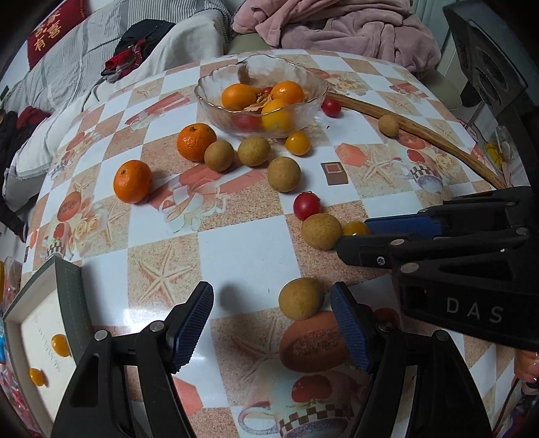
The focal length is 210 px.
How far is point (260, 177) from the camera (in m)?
0.167
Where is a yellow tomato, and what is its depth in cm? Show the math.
Pixel: (297, 142)
Edge pixels: (289, 134), (308, 153)
Size in pixels = √((308 − 289)² + (153 − 134)²) = 27 px
True size ≈ 2.3 cm
Distance = focal length × true size ÷ size in pixels = 210 × 2.3 ÷ 27 = 17.9 cm
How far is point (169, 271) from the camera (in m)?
0.135
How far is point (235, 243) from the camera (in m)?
0.144
